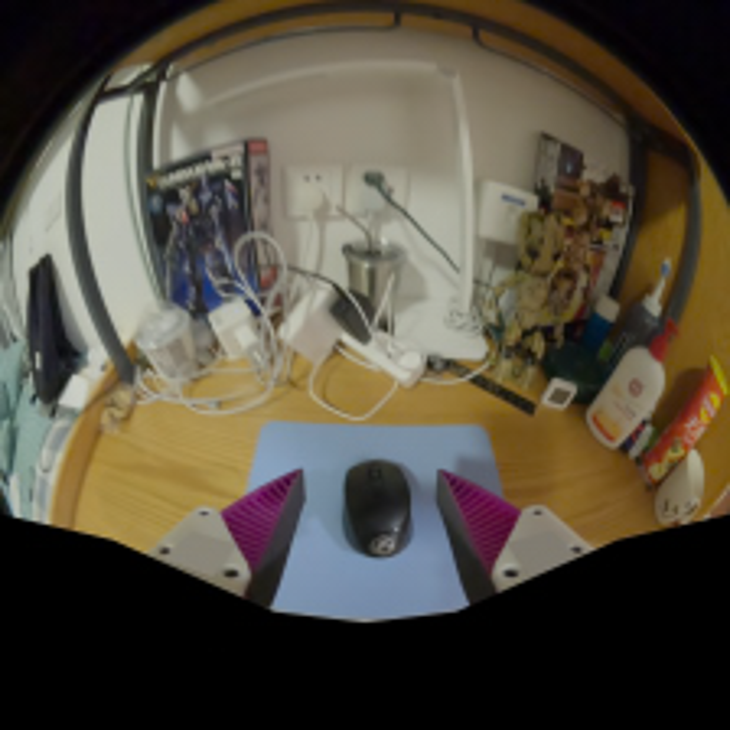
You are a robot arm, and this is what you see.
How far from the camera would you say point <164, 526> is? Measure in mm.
208 mm

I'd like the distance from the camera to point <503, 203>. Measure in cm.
31.9 cm

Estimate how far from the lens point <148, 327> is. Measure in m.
0.317 m

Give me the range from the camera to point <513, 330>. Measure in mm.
351 mm

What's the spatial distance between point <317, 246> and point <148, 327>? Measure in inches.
11.5 in

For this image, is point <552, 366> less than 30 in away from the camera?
yes

